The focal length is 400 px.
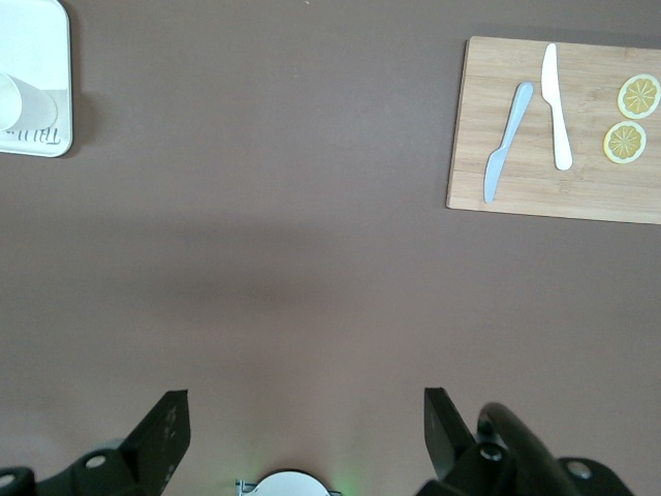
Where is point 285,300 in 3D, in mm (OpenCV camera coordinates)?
(-75, 81, 639)

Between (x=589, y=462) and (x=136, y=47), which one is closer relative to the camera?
(x=589, y=462)

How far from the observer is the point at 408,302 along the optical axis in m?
0.637

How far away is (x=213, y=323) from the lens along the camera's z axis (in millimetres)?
649

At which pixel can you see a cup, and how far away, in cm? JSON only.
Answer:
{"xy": [23, 103], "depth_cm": 51.0}

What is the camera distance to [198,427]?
2.250 ft

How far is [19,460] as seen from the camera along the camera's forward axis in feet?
2.302

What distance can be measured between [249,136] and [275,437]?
1.647 feet

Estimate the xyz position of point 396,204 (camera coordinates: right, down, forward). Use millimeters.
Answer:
(96, -69, 608)

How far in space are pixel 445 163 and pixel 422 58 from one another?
153mm

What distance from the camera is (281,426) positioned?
683 mm

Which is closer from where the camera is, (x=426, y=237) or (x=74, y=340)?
(x=426, y=237)

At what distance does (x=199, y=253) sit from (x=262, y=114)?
234 mm

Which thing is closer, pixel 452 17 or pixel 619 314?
pixel 452 17

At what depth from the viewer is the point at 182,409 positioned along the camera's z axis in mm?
143

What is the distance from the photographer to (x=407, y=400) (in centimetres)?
67.1

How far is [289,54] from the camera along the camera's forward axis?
56.8 cm

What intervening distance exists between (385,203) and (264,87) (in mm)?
245
